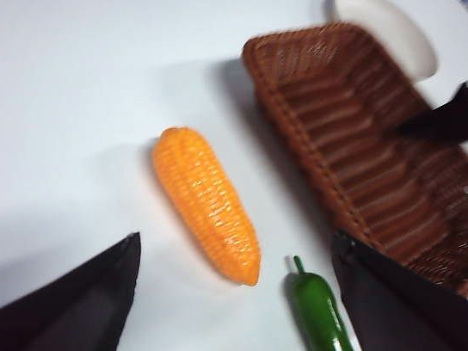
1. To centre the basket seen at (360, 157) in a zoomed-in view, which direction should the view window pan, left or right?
right
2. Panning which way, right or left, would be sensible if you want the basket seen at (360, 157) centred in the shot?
right
